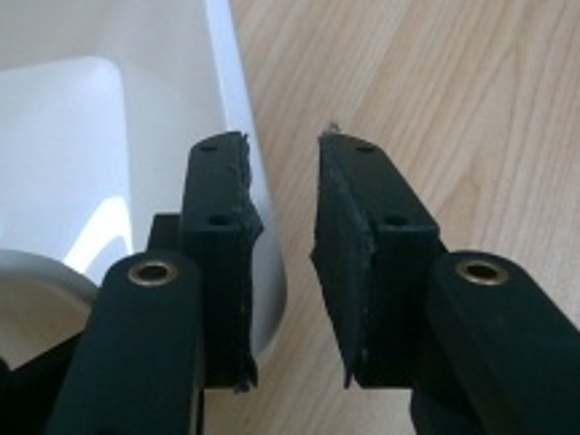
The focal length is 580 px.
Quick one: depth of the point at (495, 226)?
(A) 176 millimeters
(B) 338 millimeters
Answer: A
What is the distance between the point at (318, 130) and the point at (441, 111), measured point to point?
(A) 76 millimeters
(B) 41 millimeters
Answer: B
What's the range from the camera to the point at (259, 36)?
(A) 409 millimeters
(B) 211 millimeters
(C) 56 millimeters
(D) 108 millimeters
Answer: B
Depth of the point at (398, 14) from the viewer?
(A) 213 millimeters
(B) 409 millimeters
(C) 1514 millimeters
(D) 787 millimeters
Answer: A
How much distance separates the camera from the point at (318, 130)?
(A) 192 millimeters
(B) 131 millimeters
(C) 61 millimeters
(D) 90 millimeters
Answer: A
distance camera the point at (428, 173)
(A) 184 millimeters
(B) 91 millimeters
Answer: A
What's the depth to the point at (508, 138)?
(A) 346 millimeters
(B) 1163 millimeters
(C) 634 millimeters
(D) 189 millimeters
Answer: D
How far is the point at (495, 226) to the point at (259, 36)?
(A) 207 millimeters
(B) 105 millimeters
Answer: B
